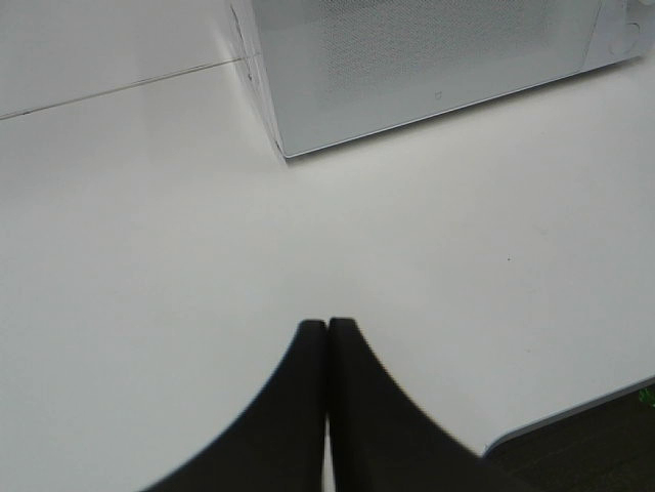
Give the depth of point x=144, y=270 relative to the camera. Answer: about 462 mm
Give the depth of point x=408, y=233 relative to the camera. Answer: about 457 mm
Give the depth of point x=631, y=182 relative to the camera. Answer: about 469 mm
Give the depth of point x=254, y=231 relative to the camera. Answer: about 480 mm
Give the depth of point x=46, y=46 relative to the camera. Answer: about 641 mm
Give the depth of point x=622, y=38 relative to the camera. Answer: about 545 mm
